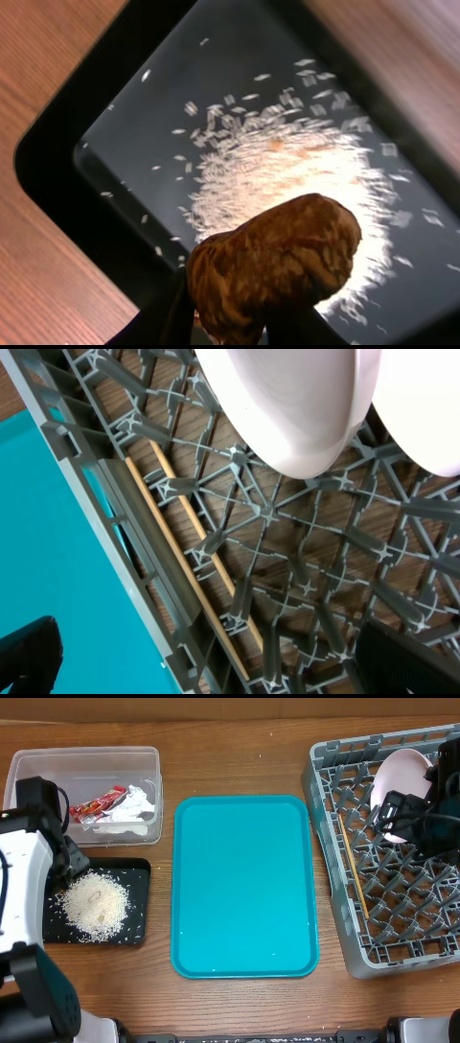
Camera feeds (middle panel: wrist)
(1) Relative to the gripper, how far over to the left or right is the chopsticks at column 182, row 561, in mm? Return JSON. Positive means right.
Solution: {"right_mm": -25}
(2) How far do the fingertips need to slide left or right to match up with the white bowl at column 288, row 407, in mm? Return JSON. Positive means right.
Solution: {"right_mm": 54}
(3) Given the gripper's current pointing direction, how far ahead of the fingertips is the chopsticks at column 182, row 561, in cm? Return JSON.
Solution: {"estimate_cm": 18.3}
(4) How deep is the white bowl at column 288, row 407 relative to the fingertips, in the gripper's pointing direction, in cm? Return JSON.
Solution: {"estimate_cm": 15.4}
